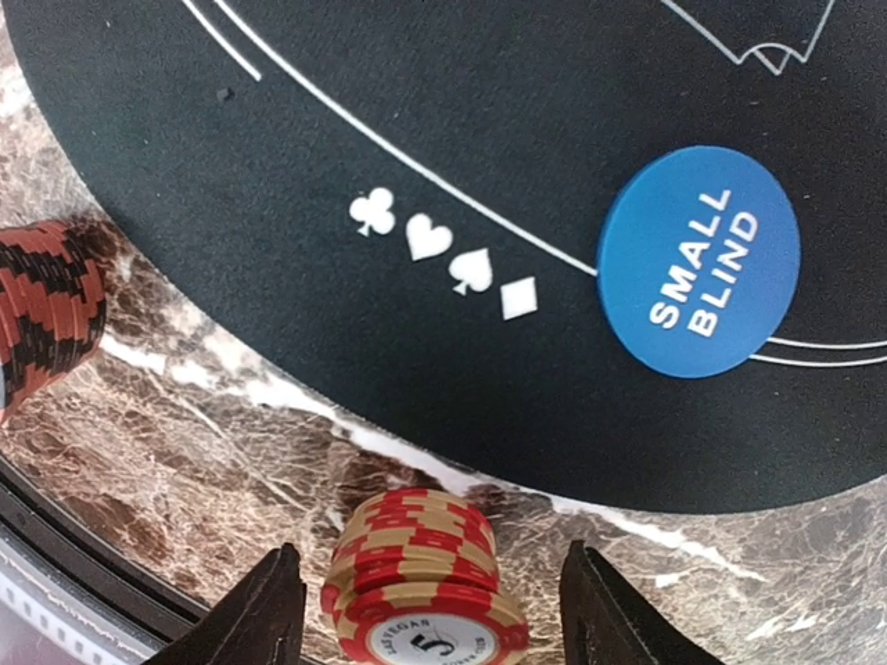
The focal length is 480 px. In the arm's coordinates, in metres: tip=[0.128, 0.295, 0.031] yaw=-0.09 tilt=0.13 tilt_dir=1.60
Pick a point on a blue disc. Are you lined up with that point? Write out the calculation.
Blue disc: at (700, 241)
Where the gripper would land: (432, 574)
Offset right in the picture ≈ 0.053 m
Offset up in the picture ≈ 0.070 m
Picture right, in the arm's axes = (cos(yaw), sin(yaw)) = (cos(-0.09), sin(-0.09)) = (0.996, -0.090)
Picture up, in the arm's axes = (-sin(yaw), cos(yaw)) = (0.090, 0.996)
Move = offset right × picture right + offset up × picture up = 0.053 × (0.996, -0.090) + 0.070 × (0.090, 0.996) = (0.059, 0.065) m
New position = tip + move = (0.128, 0.295) + (0.059, 0.065) = (0.187, 0.360) m
Length of the move = √(0.059² + 0.065²) = 0.088 m
Lined up (within 0.02 m)? 0.088 ≥ 0.02, so no
